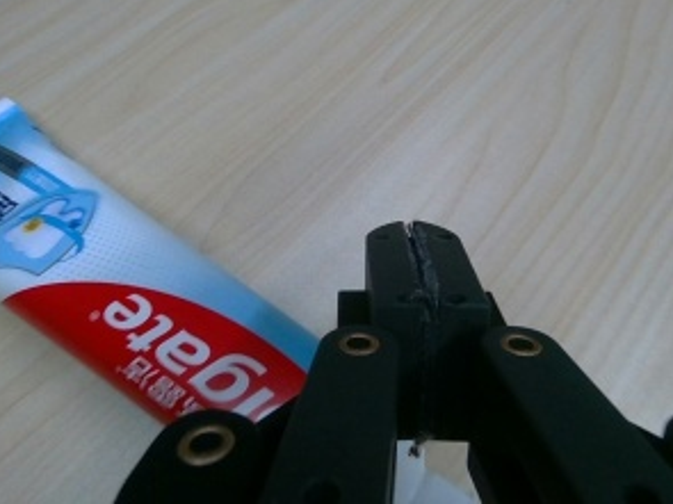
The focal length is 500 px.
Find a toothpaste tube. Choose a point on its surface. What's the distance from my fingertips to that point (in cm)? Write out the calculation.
Where the fingertips would meet: pixel (407, 263), depth ≈ 11.4 cm
Toothpaste tube: pixel (3, 210), depth ≈ 14.5 cm
Forward = object depth − fingertip depth = 14.5 − 11.4 = 3.1 cm
Right of the fingertips ≈ -11.6 cm
Down from the fingertips ≈ -1.3 cm
Distance = √(forward² + right² + down²) = √(3.1² + (-11.6)² + (-1.3)²) = 12.1 cm
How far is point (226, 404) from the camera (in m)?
0.112
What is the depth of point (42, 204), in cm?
14.5
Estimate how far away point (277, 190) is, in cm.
17.6
